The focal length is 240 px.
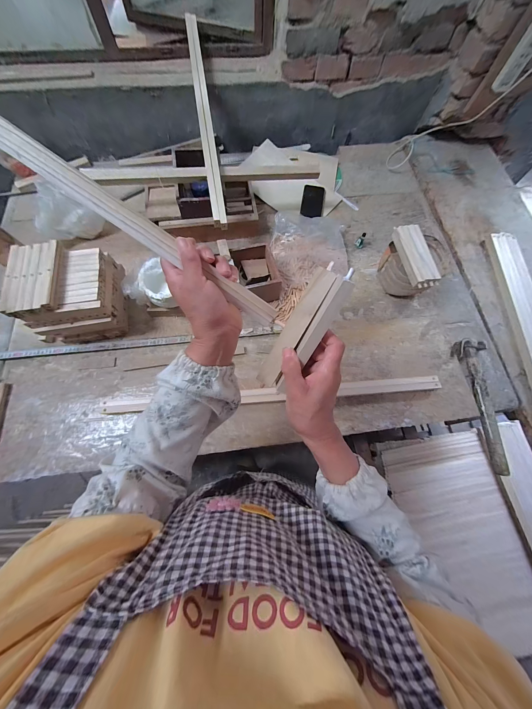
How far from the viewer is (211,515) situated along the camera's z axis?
25.6 cm

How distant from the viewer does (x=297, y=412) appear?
0.305 metres

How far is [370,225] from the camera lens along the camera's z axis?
84.0cm

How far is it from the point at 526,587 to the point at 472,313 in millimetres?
1199

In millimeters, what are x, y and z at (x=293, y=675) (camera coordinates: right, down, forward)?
(17, 205, 155)

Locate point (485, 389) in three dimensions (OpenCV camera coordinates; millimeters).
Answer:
(578, 93, 638)

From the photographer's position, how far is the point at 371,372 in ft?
2.153

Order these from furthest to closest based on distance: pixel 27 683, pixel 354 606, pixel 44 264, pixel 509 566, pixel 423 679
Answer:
pixel 509 566, pixel 44 264, pixel 354 606, pixel 423 679, pixel 27 683

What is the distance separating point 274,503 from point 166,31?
1.481m

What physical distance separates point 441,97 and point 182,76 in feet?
2.892

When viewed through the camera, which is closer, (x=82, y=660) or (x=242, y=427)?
(x=82, y=660)

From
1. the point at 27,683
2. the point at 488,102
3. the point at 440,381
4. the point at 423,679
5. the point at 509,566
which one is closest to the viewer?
the point at 27,683

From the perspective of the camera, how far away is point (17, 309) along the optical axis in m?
0.495

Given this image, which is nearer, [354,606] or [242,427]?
[354,606]

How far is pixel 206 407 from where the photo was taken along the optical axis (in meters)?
0.311

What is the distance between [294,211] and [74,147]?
0.823 meters

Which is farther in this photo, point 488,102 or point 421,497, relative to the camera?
point 421,497

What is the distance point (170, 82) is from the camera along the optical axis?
2.524ft

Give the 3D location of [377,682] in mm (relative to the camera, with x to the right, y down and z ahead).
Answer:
(76, 222, 164)

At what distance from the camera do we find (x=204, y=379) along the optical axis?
287 millimetres

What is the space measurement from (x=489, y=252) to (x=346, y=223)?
46.4 cm

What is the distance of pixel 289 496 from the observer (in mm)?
402

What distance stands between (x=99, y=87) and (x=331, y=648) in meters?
1.290
